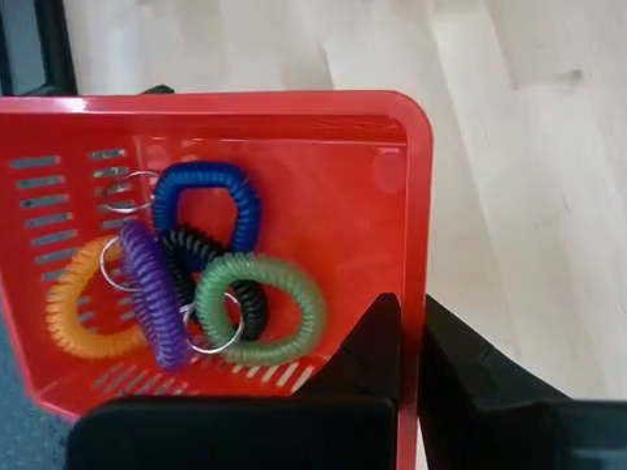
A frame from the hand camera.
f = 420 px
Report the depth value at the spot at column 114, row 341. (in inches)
7.6 inches
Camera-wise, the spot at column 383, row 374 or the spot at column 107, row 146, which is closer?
the spot at column 383, row 374
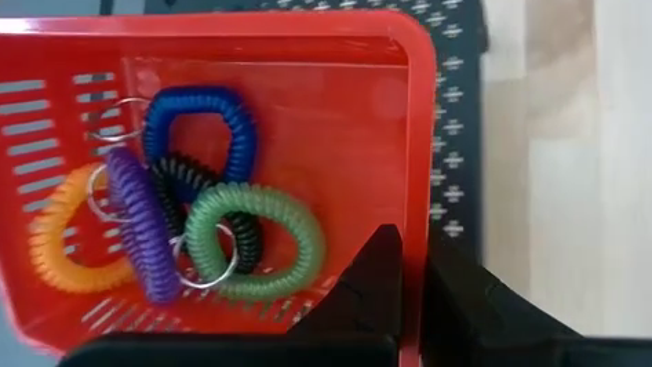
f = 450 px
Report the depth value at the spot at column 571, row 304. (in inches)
12.3 inches
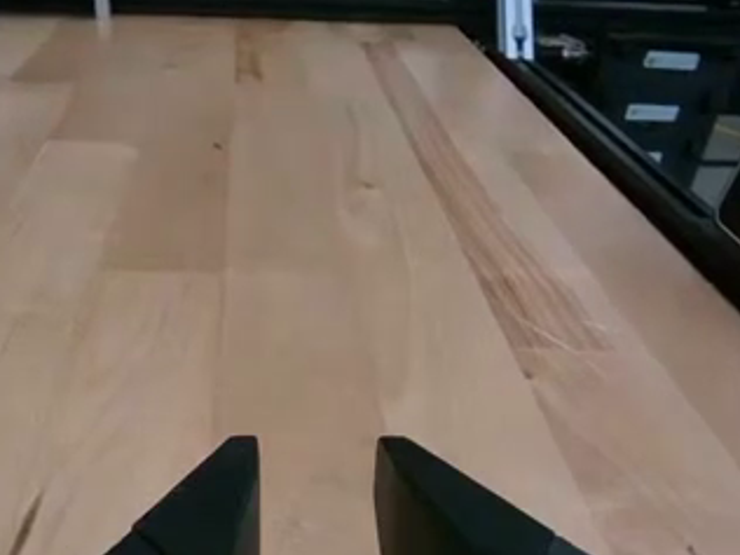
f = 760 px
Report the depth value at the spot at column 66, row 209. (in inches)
12.3 inches
